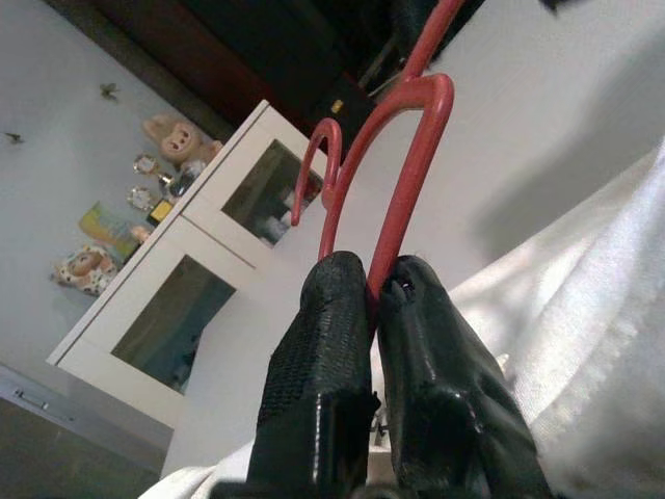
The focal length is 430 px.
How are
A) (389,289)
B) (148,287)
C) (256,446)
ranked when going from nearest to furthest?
(256,446)
(389,289)
(148,287)

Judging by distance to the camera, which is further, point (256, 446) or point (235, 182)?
point (235, 182)

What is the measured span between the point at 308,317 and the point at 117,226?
118.2 cm

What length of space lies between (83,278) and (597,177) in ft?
3.833

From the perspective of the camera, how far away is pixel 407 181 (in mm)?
79

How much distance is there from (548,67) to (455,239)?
0.177 m

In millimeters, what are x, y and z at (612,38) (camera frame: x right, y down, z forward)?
(188, -145, 283)

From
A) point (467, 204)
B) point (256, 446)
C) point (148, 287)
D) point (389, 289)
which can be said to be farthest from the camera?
point (148, 287)

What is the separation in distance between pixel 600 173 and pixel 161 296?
85.0cm

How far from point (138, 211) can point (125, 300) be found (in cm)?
41.0

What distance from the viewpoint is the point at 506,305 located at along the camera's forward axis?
0.172 metres

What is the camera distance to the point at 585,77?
277mm

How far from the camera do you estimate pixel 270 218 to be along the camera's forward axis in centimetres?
105.8

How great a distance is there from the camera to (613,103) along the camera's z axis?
23.6 cm

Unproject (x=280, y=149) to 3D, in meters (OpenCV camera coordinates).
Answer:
(-0.140, -0.256, 1.044)

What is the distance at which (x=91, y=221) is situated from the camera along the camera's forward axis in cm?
107.5

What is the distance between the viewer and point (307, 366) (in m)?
0.062

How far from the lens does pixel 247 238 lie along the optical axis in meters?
0.963

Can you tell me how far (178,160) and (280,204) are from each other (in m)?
0.358

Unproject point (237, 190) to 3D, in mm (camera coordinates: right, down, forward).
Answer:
(-229, -142, 975)

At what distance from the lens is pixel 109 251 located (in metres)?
1.108

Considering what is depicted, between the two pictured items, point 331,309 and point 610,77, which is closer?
point 331,309

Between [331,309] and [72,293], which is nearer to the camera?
[331,309]
